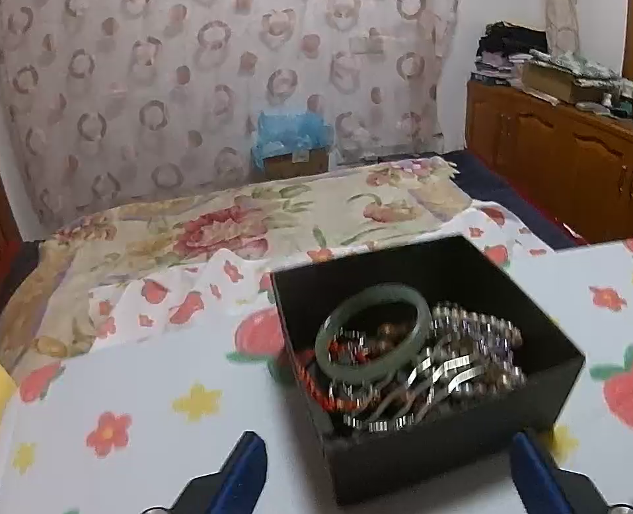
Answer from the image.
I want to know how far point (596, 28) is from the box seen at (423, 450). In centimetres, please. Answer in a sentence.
The estimated distance from the box seen at (423, 450) to point (596, 28) is 222.3 cm.
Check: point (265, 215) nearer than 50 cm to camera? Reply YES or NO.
NO.
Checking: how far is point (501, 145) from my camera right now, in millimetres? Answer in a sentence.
Looking through the camera, point (501, 145) is about 1894 mm away.
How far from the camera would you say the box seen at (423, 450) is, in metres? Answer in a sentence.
From the viewpoint of this photo, the box seen at (423, 450) is 0.151 m away.
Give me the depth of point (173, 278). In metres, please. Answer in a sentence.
The estimated depth of point (173, 278) from the camera is 0.871 m.
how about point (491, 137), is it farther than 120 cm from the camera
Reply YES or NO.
YES.
